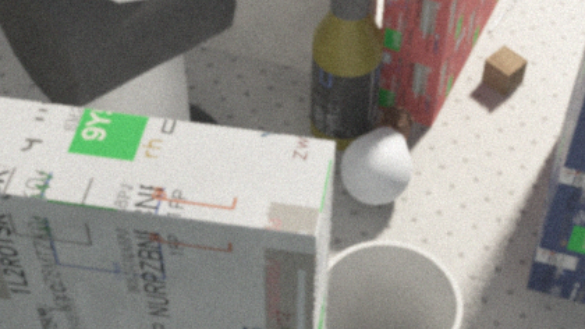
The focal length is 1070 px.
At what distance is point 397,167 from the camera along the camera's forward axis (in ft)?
2.596

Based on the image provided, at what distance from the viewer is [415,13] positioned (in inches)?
31.26

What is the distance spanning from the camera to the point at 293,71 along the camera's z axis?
918mm

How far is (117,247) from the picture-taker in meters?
0.473

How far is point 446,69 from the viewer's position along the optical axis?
2.778 feet

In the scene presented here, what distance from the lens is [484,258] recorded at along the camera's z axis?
2.608 ft

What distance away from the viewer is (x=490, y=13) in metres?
0.958

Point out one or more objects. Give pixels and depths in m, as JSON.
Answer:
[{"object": "bottle", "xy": [346, 67], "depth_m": 0.787}, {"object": "cup", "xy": [386, 326], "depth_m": 0.730}]
